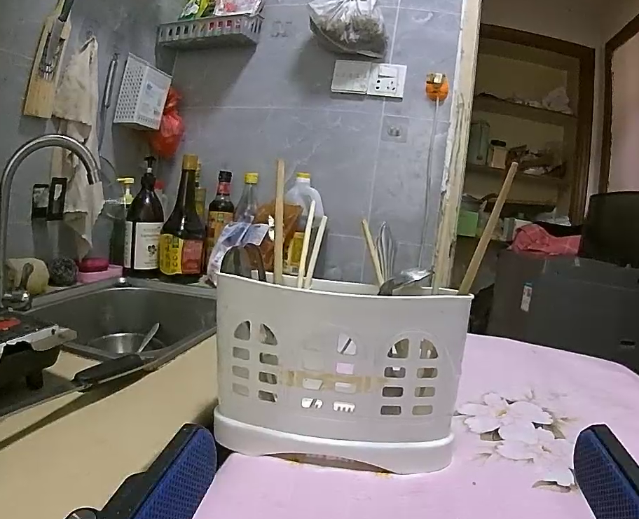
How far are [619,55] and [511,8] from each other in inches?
25.92

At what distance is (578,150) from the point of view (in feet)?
6.359

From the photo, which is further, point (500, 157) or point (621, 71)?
point (500, 157)

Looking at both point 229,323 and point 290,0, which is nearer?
point 229,323

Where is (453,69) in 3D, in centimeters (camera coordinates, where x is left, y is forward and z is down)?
(-30.2, 92.7, -46.4)

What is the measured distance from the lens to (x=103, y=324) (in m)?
0.775

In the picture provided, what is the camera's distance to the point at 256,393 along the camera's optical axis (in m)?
0.291

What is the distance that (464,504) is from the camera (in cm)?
23.0

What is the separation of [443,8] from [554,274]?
89.2cm

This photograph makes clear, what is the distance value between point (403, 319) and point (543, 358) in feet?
1.314

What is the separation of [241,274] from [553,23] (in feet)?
8.044

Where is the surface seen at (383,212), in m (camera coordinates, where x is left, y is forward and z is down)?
(-0.146, 0.985, -0.109)

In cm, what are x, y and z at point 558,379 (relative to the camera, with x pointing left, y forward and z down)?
(-30.4, 47.4, 15.0)

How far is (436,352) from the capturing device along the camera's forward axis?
274 mm

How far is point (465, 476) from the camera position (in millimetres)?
264

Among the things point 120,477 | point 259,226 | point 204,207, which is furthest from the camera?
point 204,207

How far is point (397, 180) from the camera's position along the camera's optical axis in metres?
0.973

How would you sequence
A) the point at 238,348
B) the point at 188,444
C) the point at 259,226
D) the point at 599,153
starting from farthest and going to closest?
the point at 599,153 > the point at 259,226 > the point at 238,348 > the point at 188,444

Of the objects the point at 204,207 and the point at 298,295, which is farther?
the point at 204,207

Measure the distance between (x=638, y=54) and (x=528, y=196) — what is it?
990mm

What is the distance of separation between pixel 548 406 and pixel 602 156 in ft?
6.468

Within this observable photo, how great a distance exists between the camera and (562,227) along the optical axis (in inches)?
76.19

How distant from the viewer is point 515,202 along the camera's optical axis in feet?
6.905
